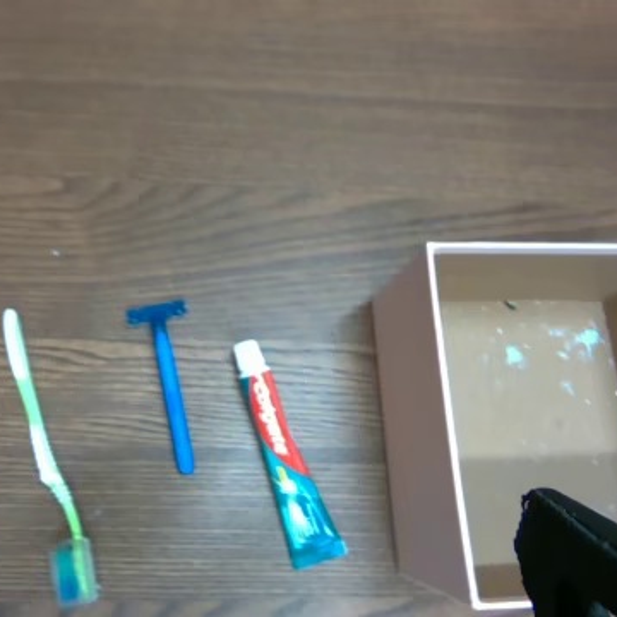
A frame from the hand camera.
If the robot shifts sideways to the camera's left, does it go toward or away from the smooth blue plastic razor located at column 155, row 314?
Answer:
Toward
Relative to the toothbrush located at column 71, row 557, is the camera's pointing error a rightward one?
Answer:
Yes
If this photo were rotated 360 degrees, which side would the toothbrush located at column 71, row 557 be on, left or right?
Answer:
Left
